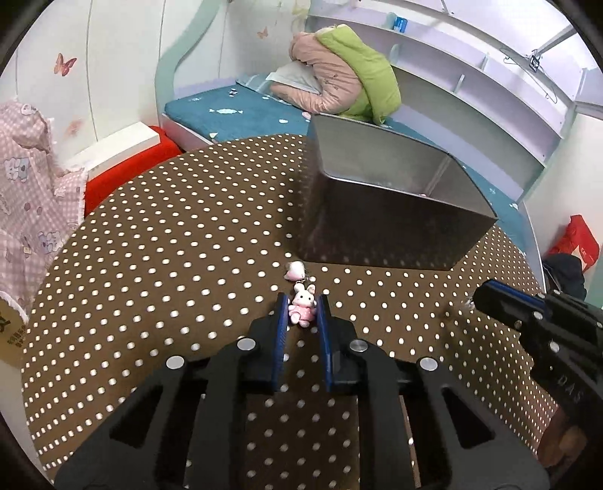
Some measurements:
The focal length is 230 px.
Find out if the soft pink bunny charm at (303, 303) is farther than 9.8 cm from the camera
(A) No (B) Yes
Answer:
(B)
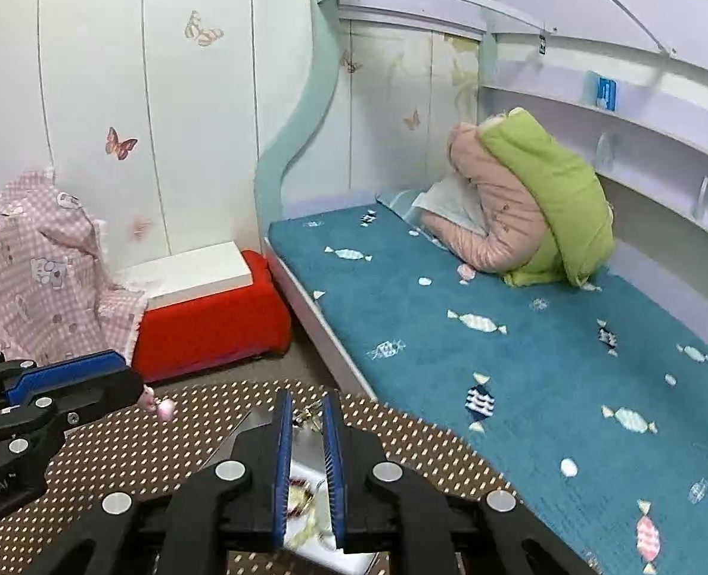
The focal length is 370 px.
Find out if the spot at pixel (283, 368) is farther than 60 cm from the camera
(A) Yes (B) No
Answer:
(A)
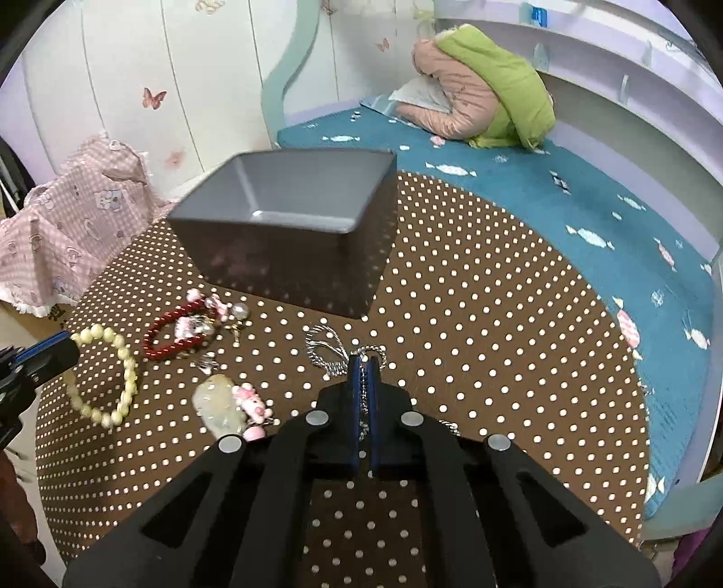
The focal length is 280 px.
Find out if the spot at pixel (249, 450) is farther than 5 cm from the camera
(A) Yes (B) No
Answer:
(A)
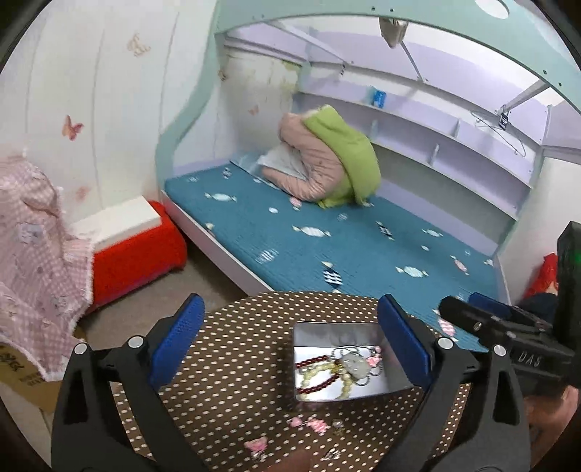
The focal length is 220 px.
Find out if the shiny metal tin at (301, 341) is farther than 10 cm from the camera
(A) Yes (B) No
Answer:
(A)
